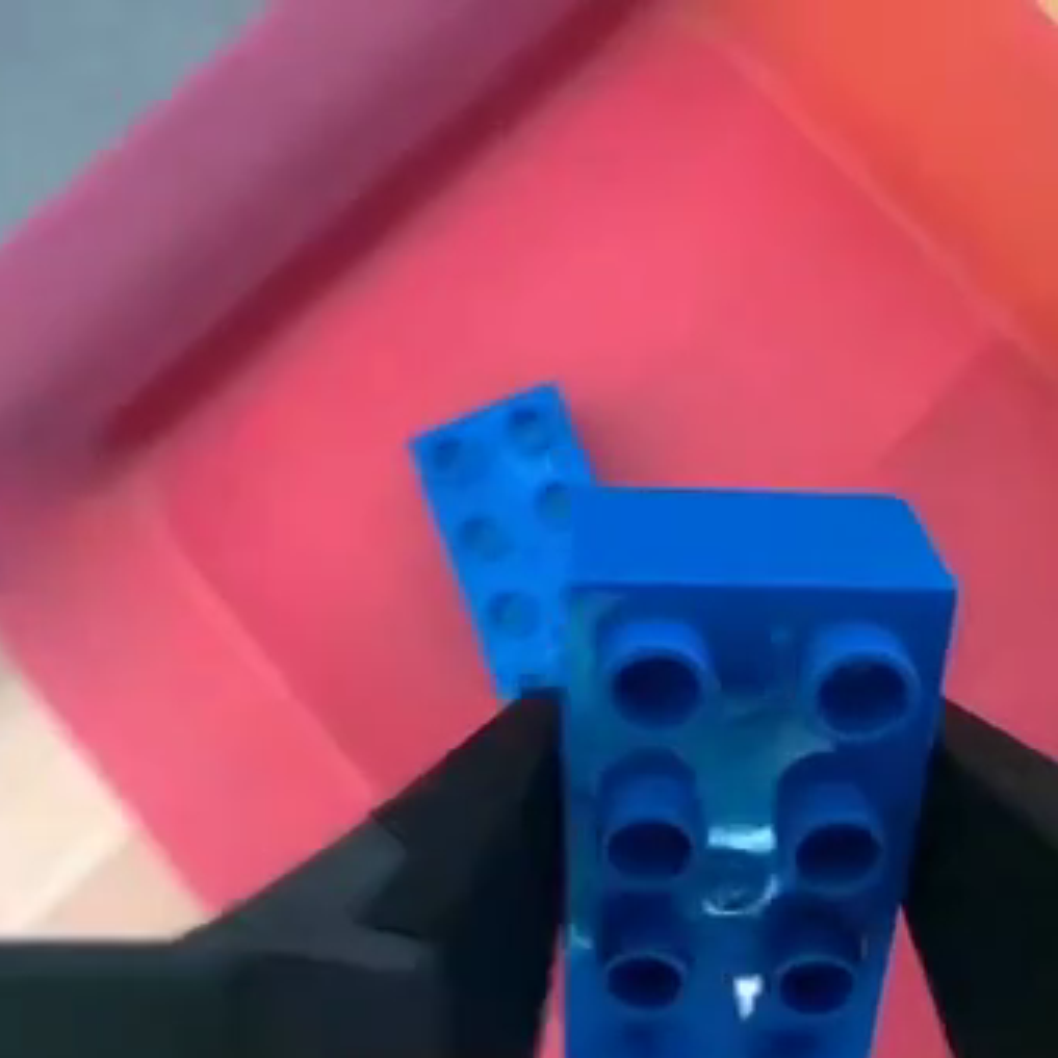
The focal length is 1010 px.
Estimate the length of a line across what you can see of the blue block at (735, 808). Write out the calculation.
Actual span ≈ 3.1 cm
Opposite edges: (568, 803), (915, 814)
Apparent span = sqrt((915 - 568)^2 + (814 - 803)^2) = 347 px
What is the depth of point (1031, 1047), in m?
0.073
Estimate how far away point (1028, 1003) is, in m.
0.073
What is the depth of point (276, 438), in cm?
21.8
